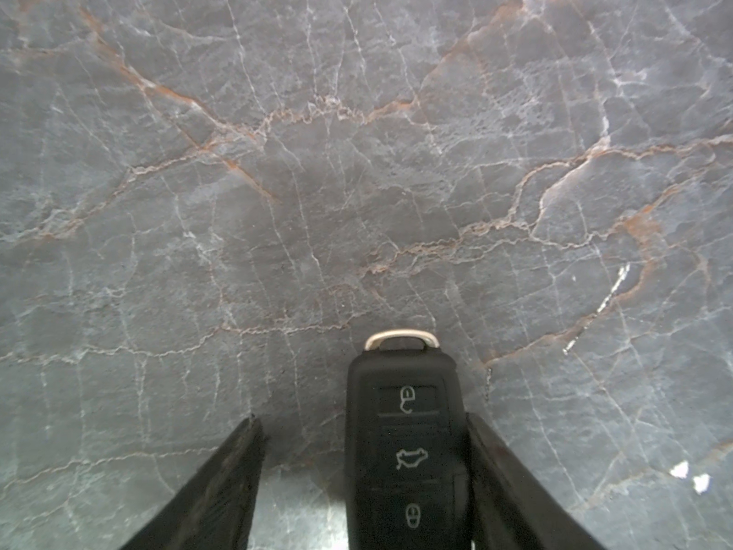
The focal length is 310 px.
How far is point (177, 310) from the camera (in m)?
0.095
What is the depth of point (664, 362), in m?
0.093
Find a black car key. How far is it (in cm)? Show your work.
Position in the image: (407, 487)
Endpoints: (345, 440), (467, 439)
Span in the image = √((467 − 345)² + (440 − 439)²) = 122 px
Real span ≈ 3.1 cm
Distance from the camera = focal length × real span ÷ span in the image = 310 × 3.1 ÷ 122 = 7.9 cm
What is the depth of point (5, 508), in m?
0.092
